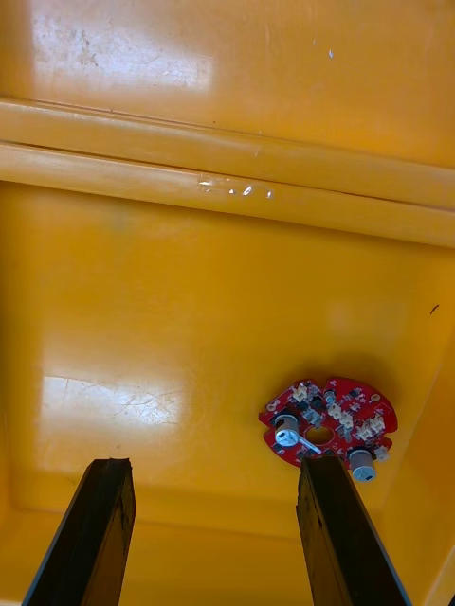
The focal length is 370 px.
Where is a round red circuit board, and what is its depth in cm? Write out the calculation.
Location: (340, 418)
Edge pixels: (261, 420), (396, 423)
Span in the image = √((396 − 261)² + (423 − 420)²) = 135 px
Real span ≈ 9.2 cm
Depth = focal length × real span ÷ span in the image = 370 × 9.2 ÷ 135 = 25.2 cm
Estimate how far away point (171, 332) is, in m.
0.245
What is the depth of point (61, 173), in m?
0.152
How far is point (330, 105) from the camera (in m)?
0.199
